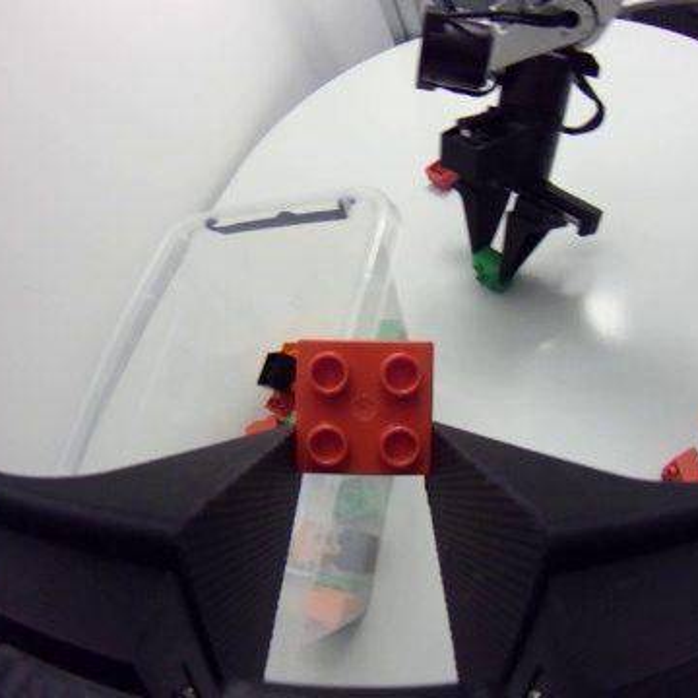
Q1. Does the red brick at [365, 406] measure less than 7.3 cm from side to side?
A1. yes

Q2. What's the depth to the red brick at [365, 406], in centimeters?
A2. About 10.0 cm from the camera.

